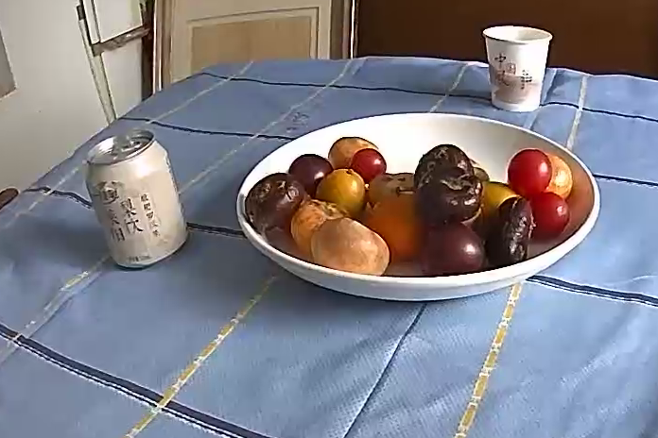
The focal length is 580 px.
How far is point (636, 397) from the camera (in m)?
0.292
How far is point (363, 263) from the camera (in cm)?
33.3
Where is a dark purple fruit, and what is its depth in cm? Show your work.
Pixel: (455, 249)
Edge pixels: (424, 248), (483, 248)
Span in pixels = 483 - 424 = 59 px
Real span ≈ 3.5 cm
Distance = focal length · real span / span in pixels = 580 · 3.5 / 59 = 34.4 cm
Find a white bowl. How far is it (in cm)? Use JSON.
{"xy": [402, 138], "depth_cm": 50.4}
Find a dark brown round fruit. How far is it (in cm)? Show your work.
Pixel: (276, 198)
Edge pixels: (251, 223), (295, 179)
Span in pixels = √((295 - 251)² + (223 - 179)²) = 62 px
Real span ≈ 4.1 cm
Distance = focal length · real span / span in pixels = 580 · 4.1 / 62 = 38.4 cm
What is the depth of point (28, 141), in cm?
128.2
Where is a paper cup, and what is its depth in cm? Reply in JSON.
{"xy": [518, 49], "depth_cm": 55.5}
